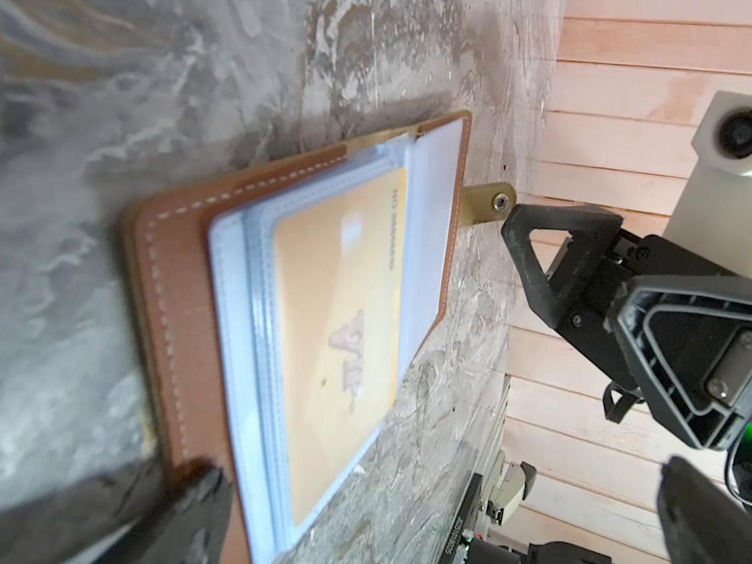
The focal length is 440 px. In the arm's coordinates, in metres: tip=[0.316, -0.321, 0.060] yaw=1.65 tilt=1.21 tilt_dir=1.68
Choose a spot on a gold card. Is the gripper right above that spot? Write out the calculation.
Gold card: at (336, 243)
Where the gripper would land: (280, 433)
Gap right in the picture: about 0.026 m
Gap up in the picture: about 0.036 m
Picture right, in the arm's axes = (cos(yaw), sin(yaw)) = (cos(1.65), sin(1.65)) = (-0.079, 0.997)
Picture up, in the arm's axes = (-sin(yaw), cos(yaw)) = (-0.997, -0.079)
Move = gap right * picture right + gap up * picture up = 0.026 * (-0.079, 0.997) + 0.036 * (-0.997, -0.079) = (-0.038, 0.023) m
Goal = tip + move = (0.316, -0.321) + (-0.038, 0.023) = (0.278, -0.298) m
Distance to move = sqrt((-0.038)^2 + 0.023^2) = 0.044 m
Lined up (within 0.02 m)? 0.044 >= 0.02, so no
